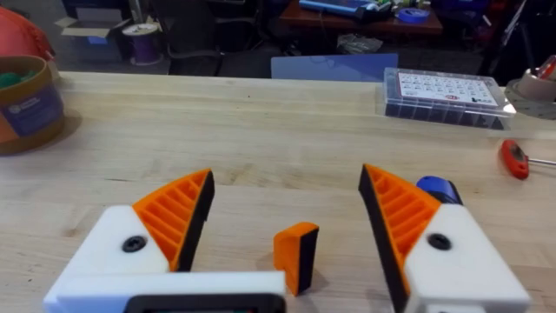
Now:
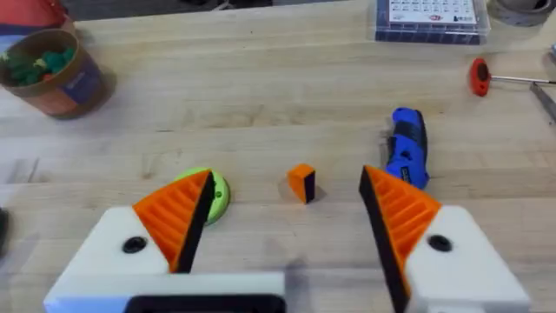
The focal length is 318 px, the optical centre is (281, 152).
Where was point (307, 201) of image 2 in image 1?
[300, 289]
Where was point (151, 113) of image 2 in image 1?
[108, 159]
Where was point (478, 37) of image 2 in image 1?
[500, 122]
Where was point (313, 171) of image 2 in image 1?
[315, 229]
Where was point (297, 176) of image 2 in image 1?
[291, 235]
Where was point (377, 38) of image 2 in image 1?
[387, 113]
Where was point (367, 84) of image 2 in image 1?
[379, 154]
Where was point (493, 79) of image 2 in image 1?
[530, 162]
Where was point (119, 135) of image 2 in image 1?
[56, 179]
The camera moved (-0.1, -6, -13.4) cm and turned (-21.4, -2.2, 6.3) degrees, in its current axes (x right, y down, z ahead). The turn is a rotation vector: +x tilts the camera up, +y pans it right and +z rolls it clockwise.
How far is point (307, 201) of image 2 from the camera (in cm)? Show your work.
In image 1: (300, 289)
Lens distortion: small
Corrected for the turn = (300, 289) rotated by (21.4, 2.2, -6.3) degrees = (318, 160)
Parallax in y = 160 − 201 = -41 px
Pixels from centre = 160 − 152 = 8 px
Depth = (focal length × move down − pixels from centre × move ahead) ÷ parallax = (318 × (-6) − 8 × (-13.4)) ÷ (-41) = (-1908 − (-107.2)) ÷ (-41) = -1800.8 ÷ (-41) = 43.9 cm
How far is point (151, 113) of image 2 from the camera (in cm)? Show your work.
In image 1: (108, 159)
Lens distortion: small
Corrected for the turn = (108, 159) rotated by (21.4, 2.2, -6.3) degrees = (110, 56)
Parallax in y = 56 − 113 = -57 px
Pixels from centre = 56 − 152 = -96 px
Depth = (focal length × move down − pixels from centre × move ahead) ÷ parallax = (318 × (-6) − (-96) × (-13.4)) ÷ (-57) = (-1908 − 1286.4) ÷ (-57) = -3194.4 ÷ (-57) = 56.0 cm
